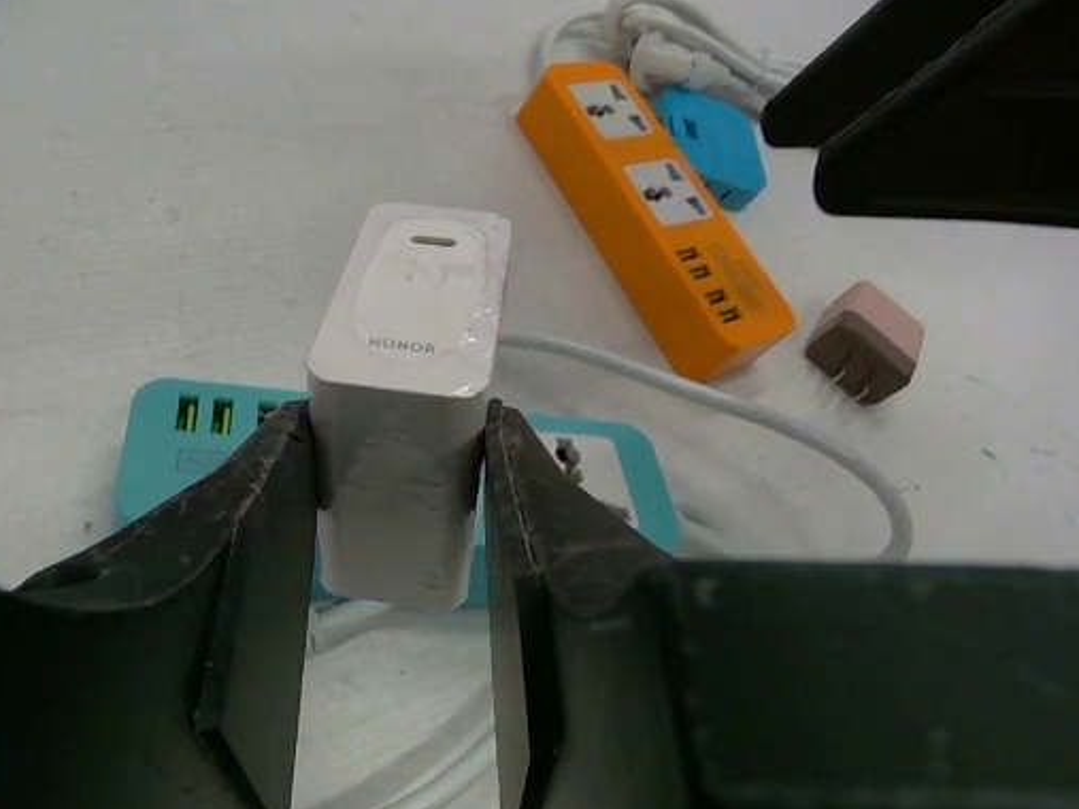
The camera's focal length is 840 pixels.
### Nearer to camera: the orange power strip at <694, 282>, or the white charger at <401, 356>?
Closer: the white charger

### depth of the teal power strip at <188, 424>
Depth: 22.9 cm.

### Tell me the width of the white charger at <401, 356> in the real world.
2.7 cm or so.

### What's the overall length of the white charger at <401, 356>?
Probably 7.5 cm.

